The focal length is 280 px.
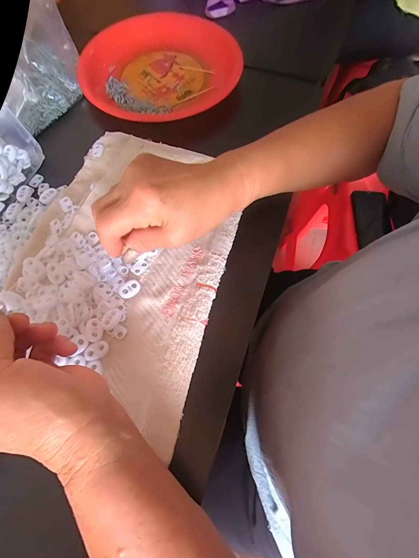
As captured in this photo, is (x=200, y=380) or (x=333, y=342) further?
(x=200, y=380)

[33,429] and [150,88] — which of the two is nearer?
[33,429]

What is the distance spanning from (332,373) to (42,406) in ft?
0.668

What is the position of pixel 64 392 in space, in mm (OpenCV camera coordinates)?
(-88, 68, 169)

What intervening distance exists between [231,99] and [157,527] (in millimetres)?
553

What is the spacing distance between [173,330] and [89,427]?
0.113m

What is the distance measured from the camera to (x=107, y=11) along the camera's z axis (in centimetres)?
58.9

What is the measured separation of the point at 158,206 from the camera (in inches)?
8.00

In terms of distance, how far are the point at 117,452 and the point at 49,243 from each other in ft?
0.711

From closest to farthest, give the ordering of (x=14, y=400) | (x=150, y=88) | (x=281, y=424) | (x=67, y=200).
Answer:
(x=14, y=400) → (x=281, y=424) → (x=67, y=200) → (x=150, y=88)

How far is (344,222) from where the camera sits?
629mm

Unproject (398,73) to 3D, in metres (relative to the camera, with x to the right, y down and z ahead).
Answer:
(0.498, -0.544, 0.738)

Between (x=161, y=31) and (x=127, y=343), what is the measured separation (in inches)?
18.86

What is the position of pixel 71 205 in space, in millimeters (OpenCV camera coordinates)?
(-153, -81, 310)

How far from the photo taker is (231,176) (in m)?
0.228

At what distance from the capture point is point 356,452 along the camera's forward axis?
18.3 cm

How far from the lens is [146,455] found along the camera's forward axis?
0.622 feet

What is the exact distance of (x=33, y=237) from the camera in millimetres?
295

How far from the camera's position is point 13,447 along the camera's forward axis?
0.158m

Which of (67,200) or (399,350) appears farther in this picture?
(67,200)

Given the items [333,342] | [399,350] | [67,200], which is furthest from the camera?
[67,200]

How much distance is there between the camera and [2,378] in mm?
159

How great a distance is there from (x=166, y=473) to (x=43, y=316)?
175mm
